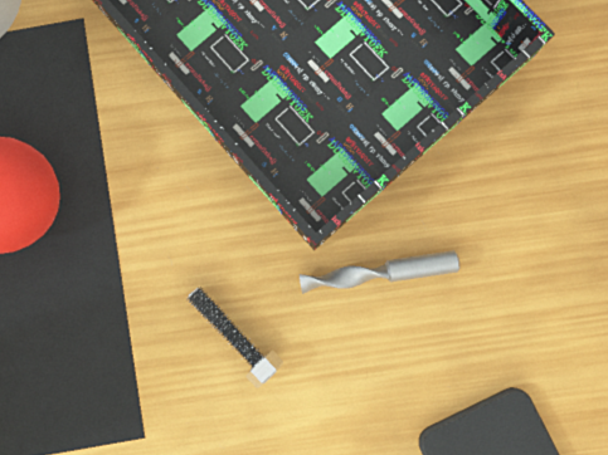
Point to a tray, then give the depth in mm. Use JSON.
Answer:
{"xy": [307, 37], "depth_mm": 431}

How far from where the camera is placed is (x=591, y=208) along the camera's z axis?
42.4cm

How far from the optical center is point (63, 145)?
0.427 m

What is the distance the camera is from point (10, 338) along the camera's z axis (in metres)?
0.416

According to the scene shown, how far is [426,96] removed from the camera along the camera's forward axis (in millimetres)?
427

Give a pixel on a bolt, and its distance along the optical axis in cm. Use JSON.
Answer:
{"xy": [234, 337], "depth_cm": 40.4}

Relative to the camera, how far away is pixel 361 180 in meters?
0.423

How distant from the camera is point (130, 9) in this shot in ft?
1.420

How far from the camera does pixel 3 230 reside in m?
0.371

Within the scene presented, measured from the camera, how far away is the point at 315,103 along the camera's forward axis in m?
0.427
